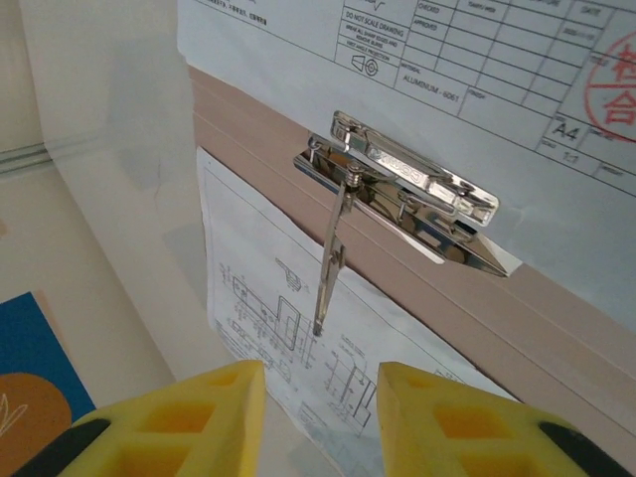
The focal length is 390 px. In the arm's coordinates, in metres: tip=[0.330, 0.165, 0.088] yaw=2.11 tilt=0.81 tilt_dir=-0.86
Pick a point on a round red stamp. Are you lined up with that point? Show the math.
Round red stamp: at (610, 88)
Spot straight below the gripper: (469, 256)
Offset right in the picture ~ 0.022 m
Offset up in the picture ~ 0.060 m
Picture right, in the arm's axes = (cos(yaw), sin(yaw)) = (cos(2.11), sin(2.11)) = (-0.513, 0.858)
Picture up, in the arm's axes = (-sin(yaw), cos(yaw)) = (-0.858, -0.513)
Move = offset right * picture right + offset up * picture up = 0.022 * (-0.513, 0.858) + 0.060 * (-0.858, -0.513) = (-0.063, -0.012) m
Target = tip + move = (0.330, 0.165) + (-0.063, -0.012) = (0.267, 0.153) m
Length of the move = sqrt((-0.063)**2 + (-0.012)**2) = 0.064 m
Lined up (within 0.02 m)? 0.064 >= 0.02, so no
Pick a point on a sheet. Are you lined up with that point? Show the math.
Sheet: at (263, 263)
Spot straight below the gripper: (469, 256)
Offset right in the picture ~ -0.127 m
Offset up in the picture ~ -0.073 m
Picture right, in the arm's axes = (cos(yaw), sin(yaw)) = (cos(2.11), sin(2.11)) = (-0.513, 0.858)
Picture up, in the arm's axes = (-sin(yaw), cos(yaw)) = (-0.858, -0.513)
Move = offset right * picture right + offset up * picture up = -0.127 * (-0.513, 0.858) + (-0.073) * (-0.858, -0.513) = (0.128, -0.072) m
Target = tip + move = (0.330, 0.165) + (0.128, -0.072) = (0.458, 0.093) m
Length of the move = sqrt(0.128**2 + (-0.072)**2) = 0.147 m
Lined up (within 0.02 m)? 0.147 >= 0.02, so no
